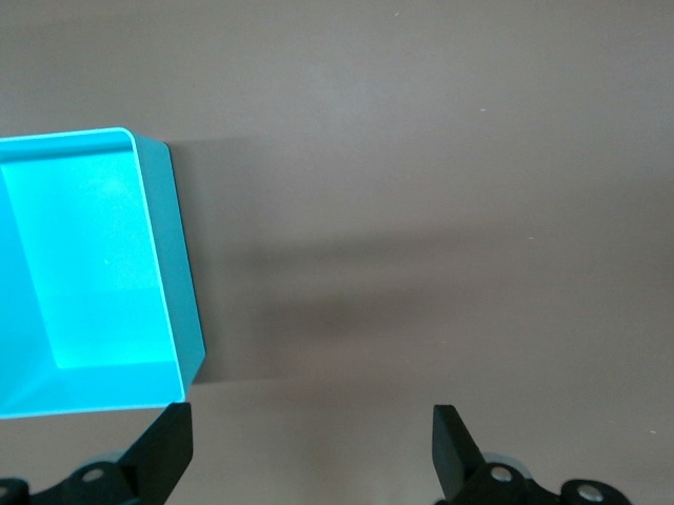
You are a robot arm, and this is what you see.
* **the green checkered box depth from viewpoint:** not found
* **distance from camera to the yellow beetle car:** no yellow beetle car visible
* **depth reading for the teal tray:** 465 millimetres
